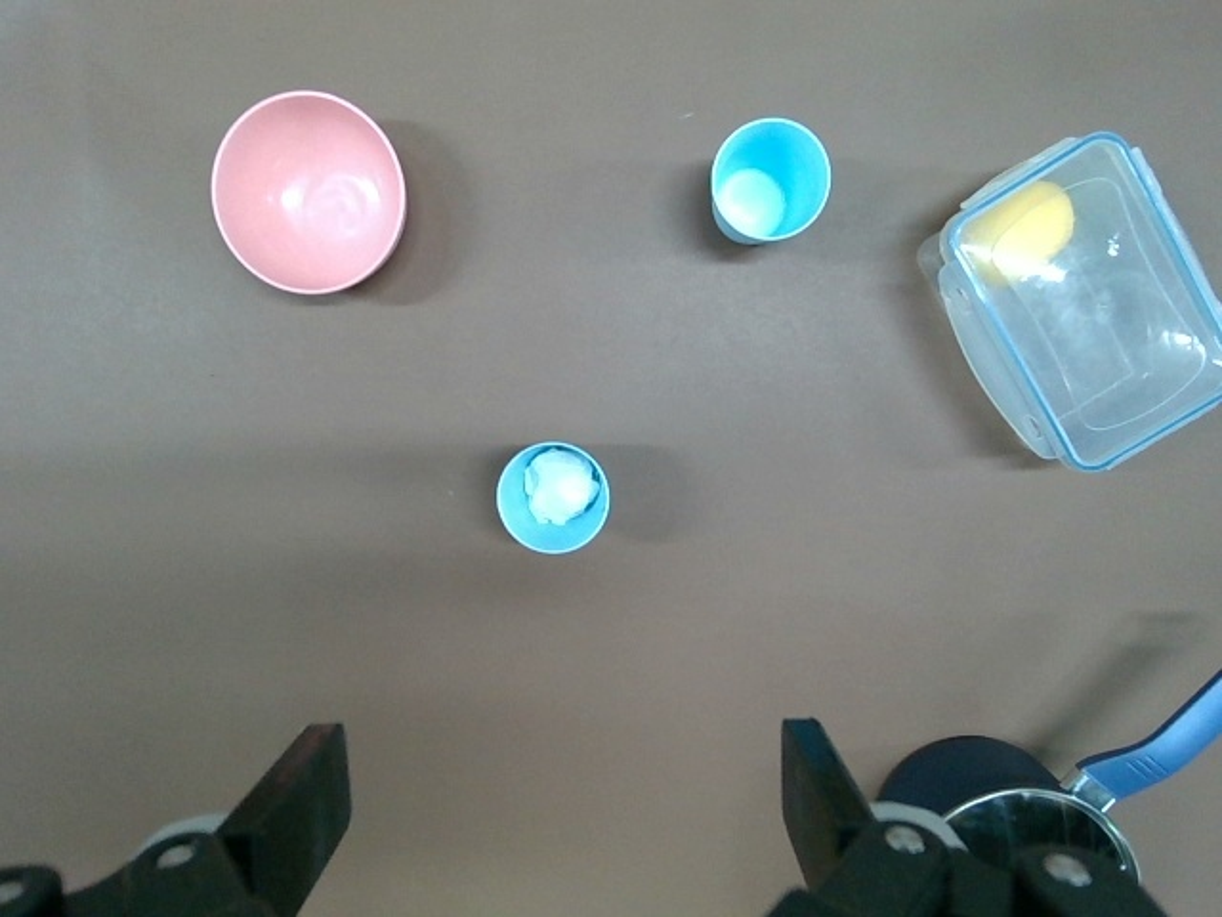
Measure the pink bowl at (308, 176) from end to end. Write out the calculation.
Physical size ≈ 13.5 cm
Edges: (309, 92), (309, 293)
Apparent size = 293 − 92 = 201 px
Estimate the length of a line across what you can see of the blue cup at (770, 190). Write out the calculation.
Physical size ≈ 8.7 cm
Edges: (770, 119), (770, 241)
Apparent size = 241 − 119 = 122 px
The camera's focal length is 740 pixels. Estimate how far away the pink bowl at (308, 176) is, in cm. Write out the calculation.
Distance from the camera = focal length × physical size ÷ apparent size = 740 × 13.5 ÷ 201 = 49.7 cm
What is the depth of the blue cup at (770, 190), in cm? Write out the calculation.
Distance from the camera = focal length × physical size ÷ apparent size = 740 × 8.7 ÷ 122 = 52.8 cm
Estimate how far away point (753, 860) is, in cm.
61.8
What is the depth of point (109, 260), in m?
0.564
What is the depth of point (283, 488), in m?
0.585
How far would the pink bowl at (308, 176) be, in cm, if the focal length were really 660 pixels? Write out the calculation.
Distance from the camera = focal length × physical size ÷ apparent size = 660 × 13.5 ÷ 201 = 44.3 cm
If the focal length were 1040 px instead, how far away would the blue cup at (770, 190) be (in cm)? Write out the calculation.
Distance from the camera = focal length × physical size ÷ apparent size = 1040 × 8.7 ÷ 122 = 74.2 cm
